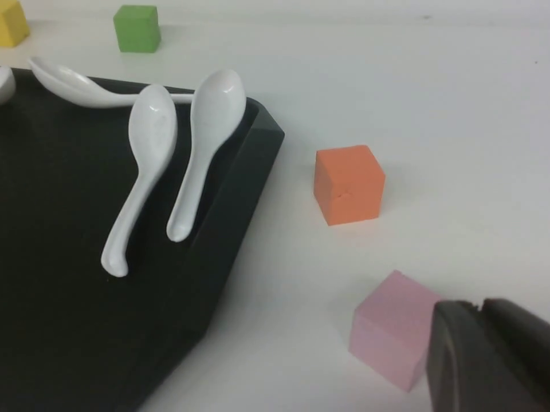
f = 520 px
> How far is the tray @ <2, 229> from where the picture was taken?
Somewhere near 330 mm.
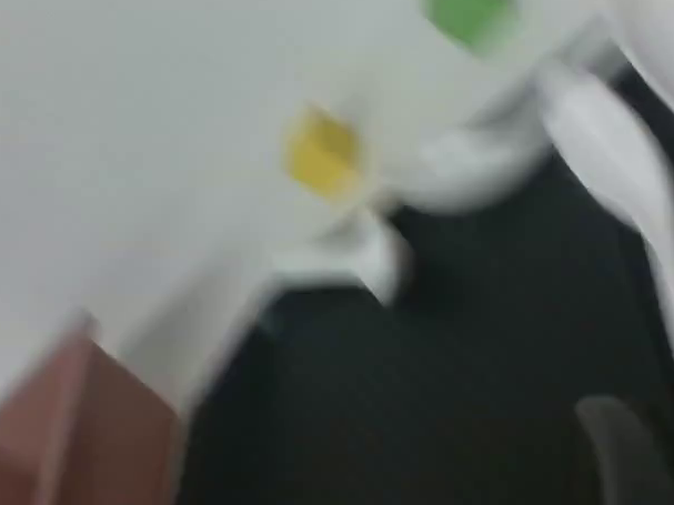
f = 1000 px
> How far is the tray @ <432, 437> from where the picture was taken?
Somewhere near 466 mm.
